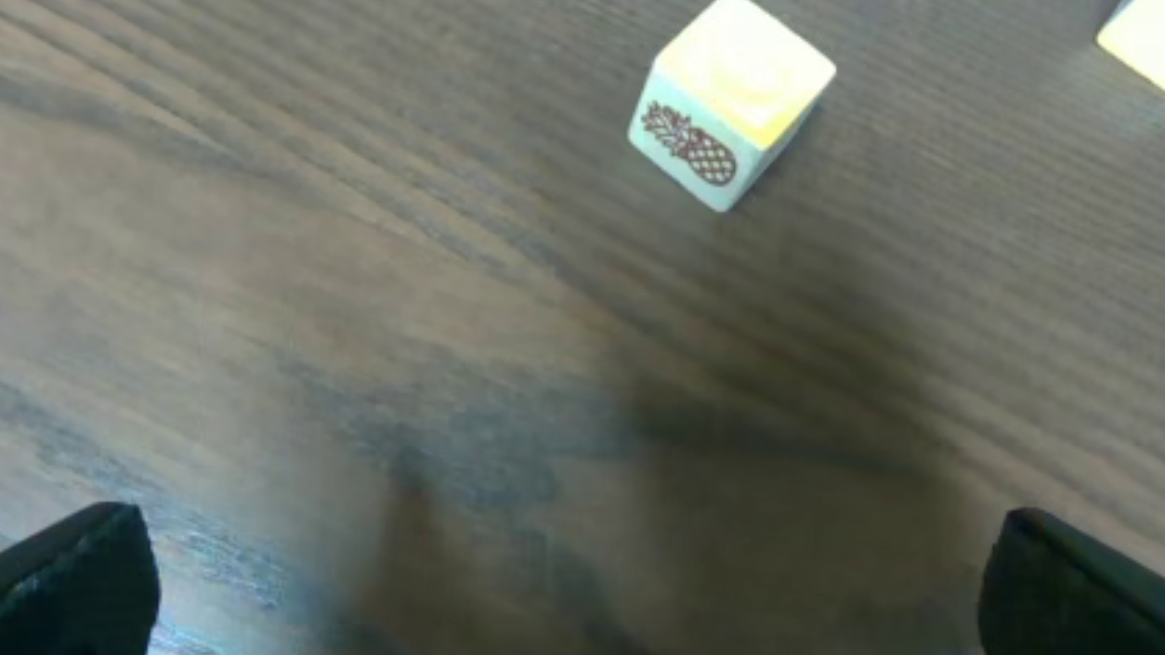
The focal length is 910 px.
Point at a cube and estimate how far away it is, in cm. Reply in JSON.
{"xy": [737, 82], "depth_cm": 18.3}
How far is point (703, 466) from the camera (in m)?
0.18
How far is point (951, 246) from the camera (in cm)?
21.1
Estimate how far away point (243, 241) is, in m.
0.19
